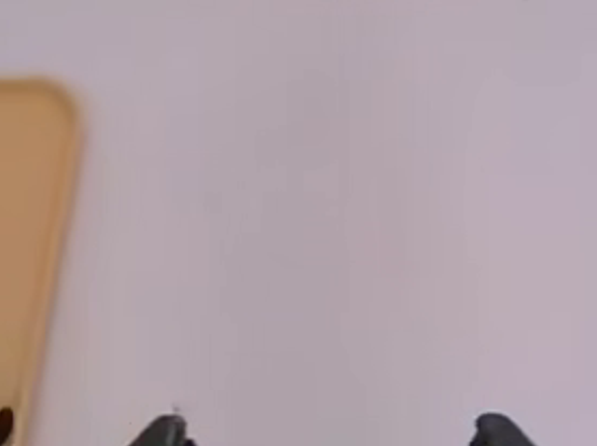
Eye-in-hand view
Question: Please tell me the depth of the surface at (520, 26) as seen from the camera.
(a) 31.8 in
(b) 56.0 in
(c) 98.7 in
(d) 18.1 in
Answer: d

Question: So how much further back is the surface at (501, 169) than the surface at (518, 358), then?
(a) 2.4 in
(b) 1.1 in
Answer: a

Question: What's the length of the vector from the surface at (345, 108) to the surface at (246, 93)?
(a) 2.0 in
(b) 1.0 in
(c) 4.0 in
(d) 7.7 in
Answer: a

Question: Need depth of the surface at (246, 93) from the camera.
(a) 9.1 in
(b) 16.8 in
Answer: b

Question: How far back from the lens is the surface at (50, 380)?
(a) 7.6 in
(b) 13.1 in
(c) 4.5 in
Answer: b

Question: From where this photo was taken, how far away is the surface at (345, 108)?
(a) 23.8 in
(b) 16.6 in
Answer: b

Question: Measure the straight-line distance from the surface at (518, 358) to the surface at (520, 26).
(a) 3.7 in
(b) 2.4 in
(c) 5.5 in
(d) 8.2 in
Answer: d

